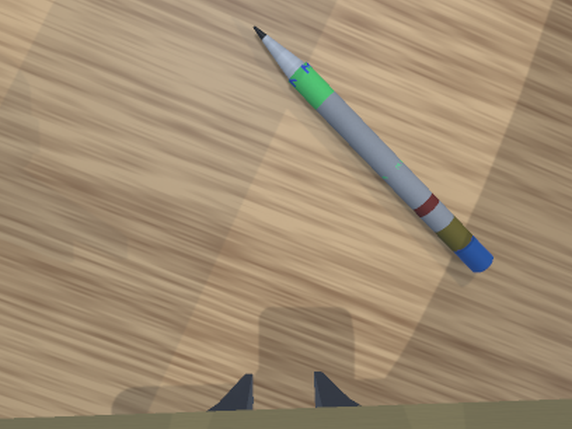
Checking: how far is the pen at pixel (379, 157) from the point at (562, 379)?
0.13 m.
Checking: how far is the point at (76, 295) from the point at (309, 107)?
0.12 m.
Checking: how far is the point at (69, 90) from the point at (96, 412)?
0.13 m.
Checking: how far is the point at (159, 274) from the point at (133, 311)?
0.02 m.
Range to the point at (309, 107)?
0.18 m.
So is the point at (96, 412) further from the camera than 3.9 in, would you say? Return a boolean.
True
